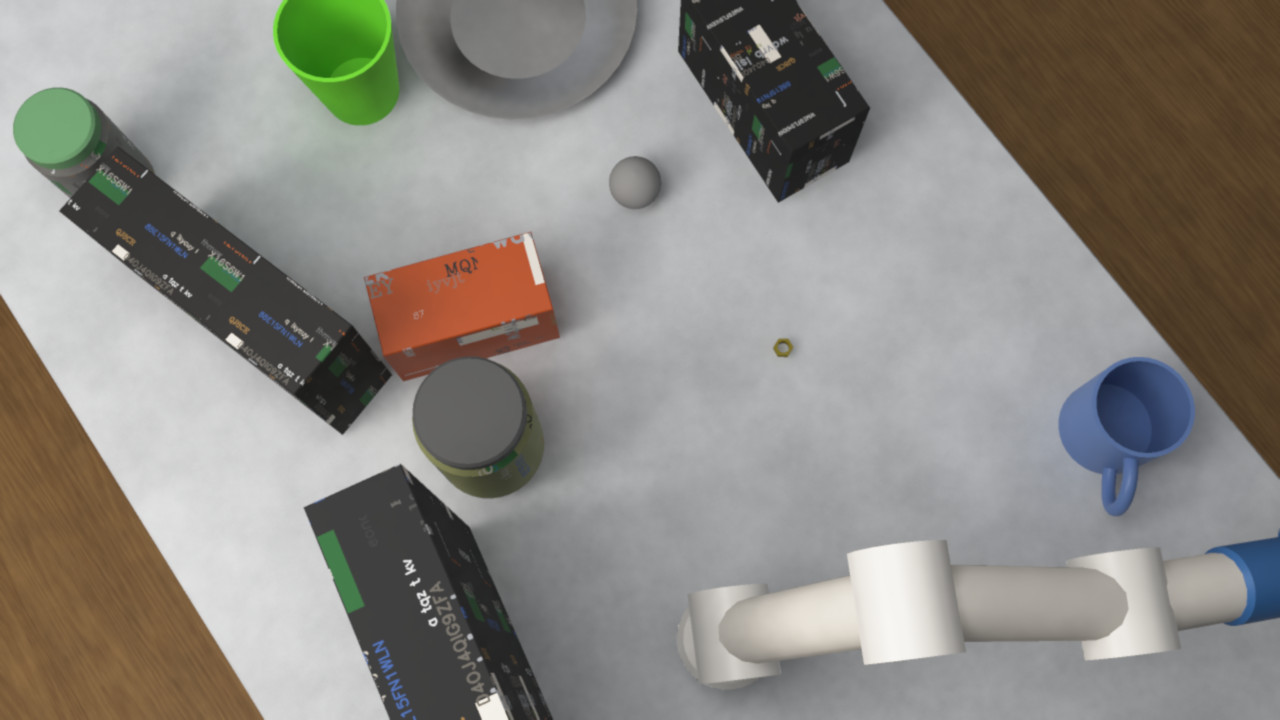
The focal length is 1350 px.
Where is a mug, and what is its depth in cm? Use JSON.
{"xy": [1131, 417], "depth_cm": 99.1}
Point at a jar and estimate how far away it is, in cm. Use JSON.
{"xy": [478, 427], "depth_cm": 86.3}
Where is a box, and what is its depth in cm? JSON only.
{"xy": [462, 306], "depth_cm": 93.4}
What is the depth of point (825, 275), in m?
1.022
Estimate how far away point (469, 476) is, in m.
0.876
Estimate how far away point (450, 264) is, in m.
0.941
